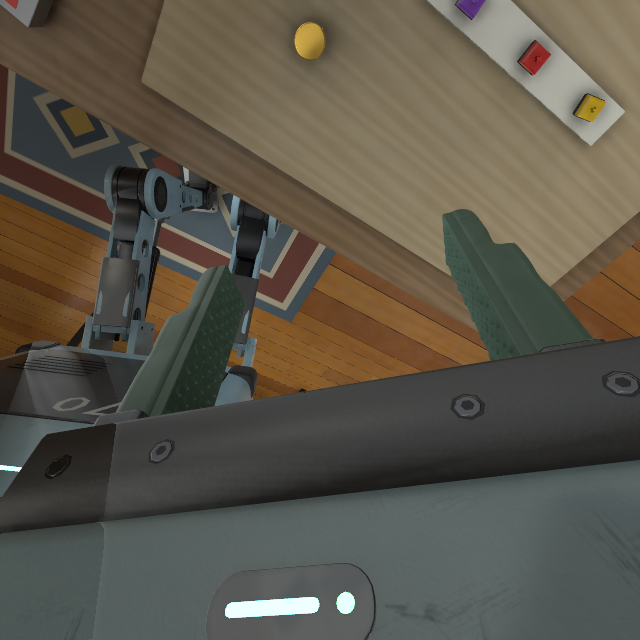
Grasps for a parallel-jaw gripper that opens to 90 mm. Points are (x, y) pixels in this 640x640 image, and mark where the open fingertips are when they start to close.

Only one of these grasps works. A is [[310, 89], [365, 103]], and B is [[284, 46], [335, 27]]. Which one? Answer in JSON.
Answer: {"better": "B", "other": "misses"}

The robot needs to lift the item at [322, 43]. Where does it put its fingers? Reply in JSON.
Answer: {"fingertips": [[289, 11], [330, 67]]}

